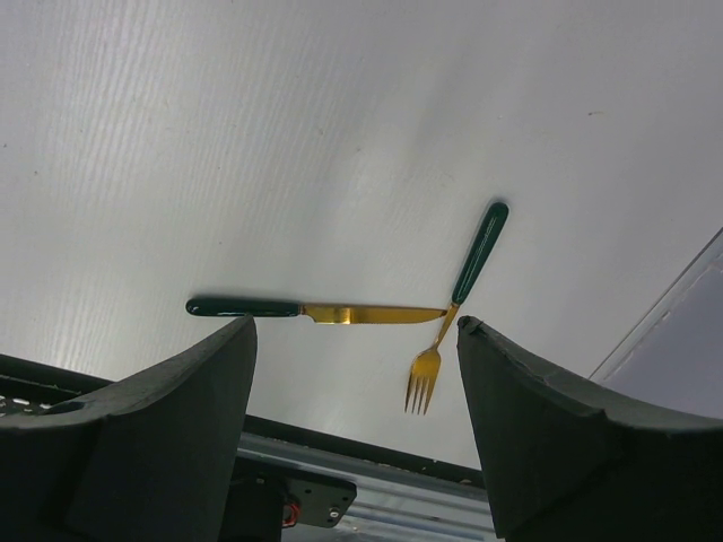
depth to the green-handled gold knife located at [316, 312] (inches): 13.2
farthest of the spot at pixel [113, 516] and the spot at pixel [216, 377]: spot at pixel [216, 377]
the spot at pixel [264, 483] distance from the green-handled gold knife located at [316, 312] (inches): 7.4
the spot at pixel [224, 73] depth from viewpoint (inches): 9.9
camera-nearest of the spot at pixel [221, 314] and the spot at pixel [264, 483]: spot at pixel [221, 314]
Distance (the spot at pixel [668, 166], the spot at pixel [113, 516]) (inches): 14.0
